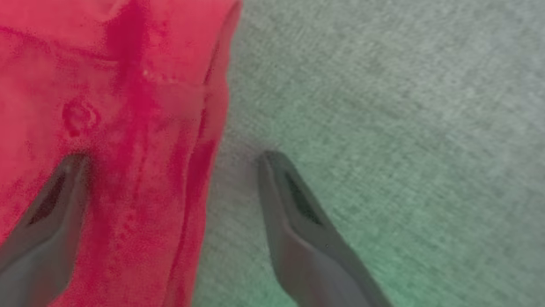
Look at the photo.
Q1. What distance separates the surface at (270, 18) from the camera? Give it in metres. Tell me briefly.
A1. The surface at (270, 18) has a depth from the camera of 0.104 m.

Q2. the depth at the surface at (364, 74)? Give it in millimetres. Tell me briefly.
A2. Measured from the camera, the surface at (364, 74) is 111 mm away.

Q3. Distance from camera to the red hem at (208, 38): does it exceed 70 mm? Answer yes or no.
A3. Yes

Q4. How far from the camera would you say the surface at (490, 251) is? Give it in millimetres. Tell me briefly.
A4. Looking through the camera, the surface at (490, 251) is about 123 mm away.

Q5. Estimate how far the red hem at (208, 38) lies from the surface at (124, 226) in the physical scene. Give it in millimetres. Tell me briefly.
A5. Between the surface at (124, 226) and the red hem at (208, 38), the distance is 46 mm.

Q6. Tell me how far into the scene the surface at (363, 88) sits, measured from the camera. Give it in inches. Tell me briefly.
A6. The range from the camera to the surface at (363, 88) is 4.4 in.

